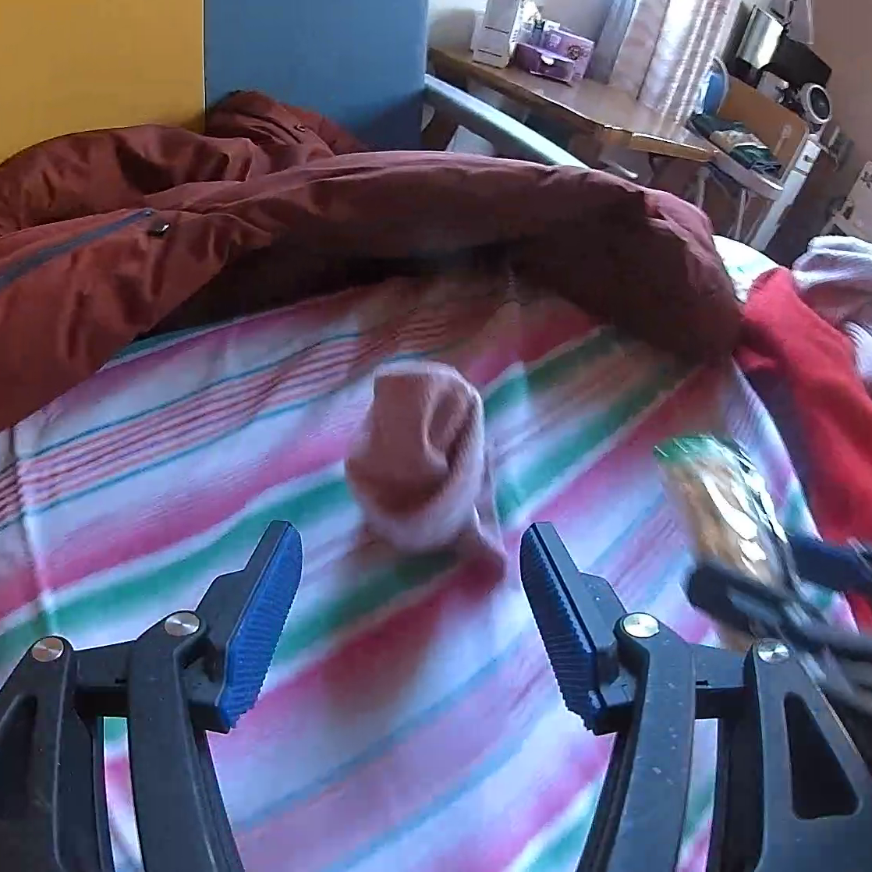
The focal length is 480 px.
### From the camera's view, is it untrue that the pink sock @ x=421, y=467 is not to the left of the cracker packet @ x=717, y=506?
yes

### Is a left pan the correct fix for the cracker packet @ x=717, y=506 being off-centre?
no

